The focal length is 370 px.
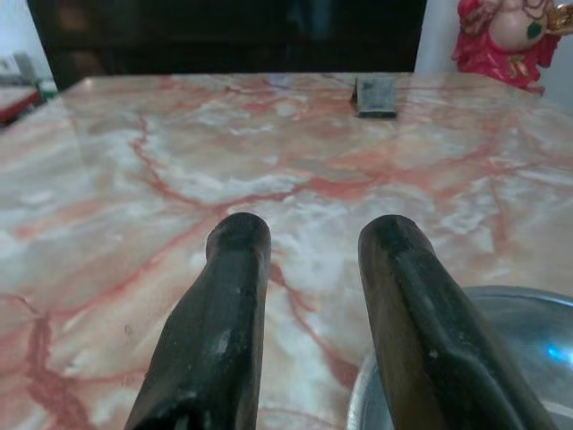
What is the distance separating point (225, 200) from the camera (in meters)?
0.338

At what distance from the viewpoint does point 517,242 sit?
0.294m

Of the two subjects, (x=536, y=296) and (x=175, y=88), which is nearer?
(x=536, y=296)

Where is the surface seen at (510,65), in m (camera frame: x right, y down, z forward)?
(0.611, -0.415, 0.989)

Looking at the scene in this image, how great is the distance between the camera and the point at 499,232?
1.000 ft

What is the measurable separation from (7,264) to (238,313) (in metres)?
0.281

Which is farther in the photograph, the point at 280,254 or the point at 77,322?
the point at 280,254

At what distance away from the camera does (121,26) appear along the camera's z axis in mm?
926

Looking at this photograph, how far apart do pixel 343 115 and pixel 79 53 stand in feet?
2.660

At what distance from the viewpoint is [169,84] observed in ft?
2.221

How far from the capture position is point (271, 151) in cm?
42.9

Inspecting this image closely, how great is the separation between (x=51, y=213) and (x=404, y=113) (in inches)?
18.91

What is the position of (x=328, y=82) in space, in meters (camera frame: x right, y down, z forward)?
(0.075, -0.256, 0.694)

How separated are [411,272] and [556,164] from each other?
0.447m

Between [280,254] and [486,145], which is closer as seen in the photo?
[280,254]

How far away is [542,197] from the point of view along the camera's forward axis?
353 millimetres

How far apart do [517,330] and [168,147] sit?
388 mm

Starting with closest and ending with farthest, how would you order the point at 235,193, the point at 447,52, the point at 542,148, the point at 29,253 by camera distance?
the point at 29,253, the point at 235,193, the point at 542,148, the point at 447,52

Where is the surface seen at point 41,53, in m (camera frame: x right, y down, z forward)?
(-0.744, -0.490, 1.080)

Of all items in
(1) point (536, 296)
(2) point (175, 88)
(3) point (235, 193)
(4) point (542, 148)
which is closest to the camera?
(1) point (536, 296)

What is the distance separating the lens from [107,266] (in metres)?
0.263

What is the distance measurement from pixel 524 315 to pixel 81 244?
12.09 inches

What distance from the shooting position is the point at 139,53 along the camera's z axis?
3.166 feet
